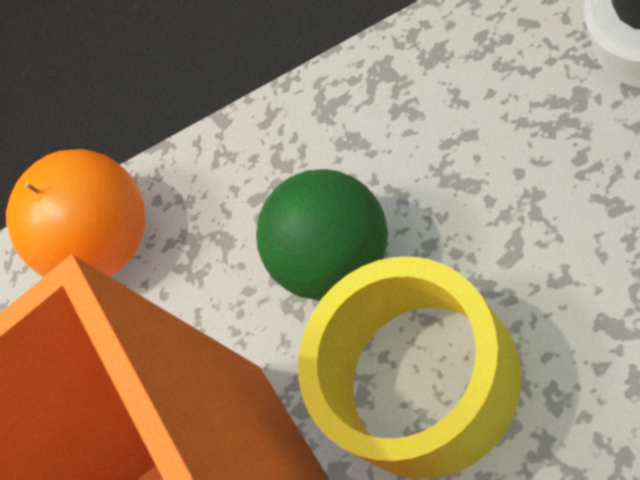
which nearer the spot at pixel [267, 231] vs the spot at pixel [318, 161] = the spot at pixel [267, 231]
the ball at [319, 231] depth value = 49.4 cm
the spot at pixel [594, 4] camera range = 51.4 cm
